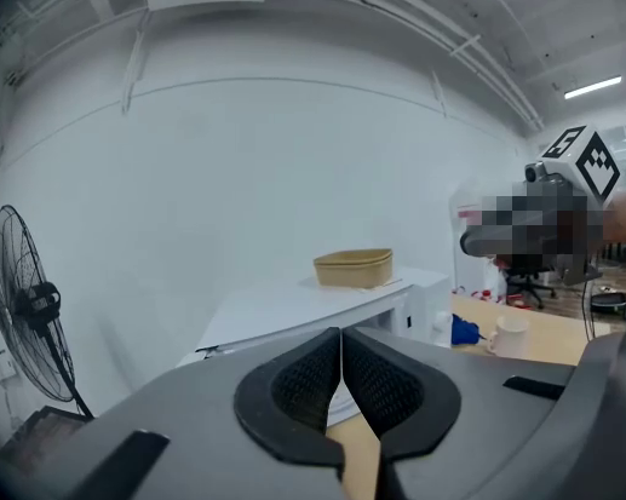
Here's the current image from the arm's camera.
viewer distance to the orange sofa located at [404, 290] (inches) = No orange sofa visible
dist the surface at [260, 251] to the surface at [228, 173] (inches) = 17.5
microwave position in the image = [309, 306]
